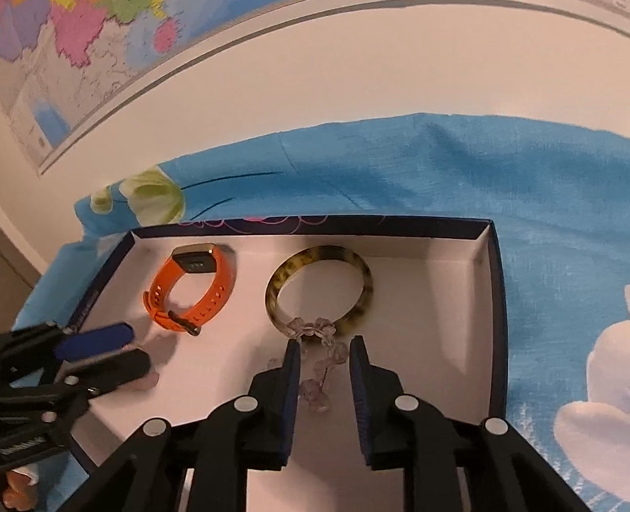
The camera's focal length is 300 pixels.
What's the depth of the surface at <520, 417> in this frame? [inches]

The depth is 3.6 inches.

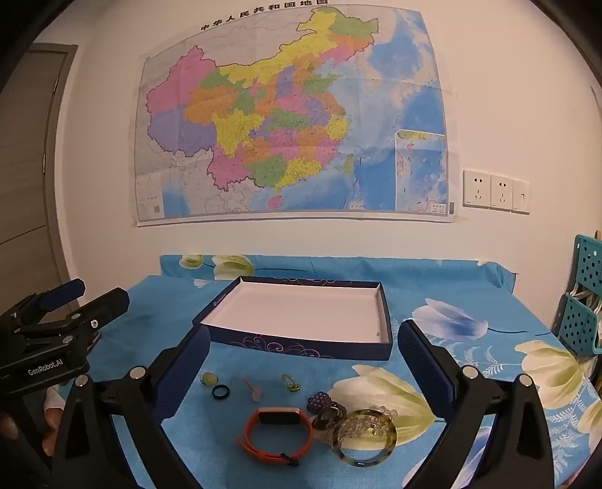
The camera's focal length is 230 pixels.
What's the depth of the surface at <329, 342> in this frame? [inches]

The depth is 11.0 inches.

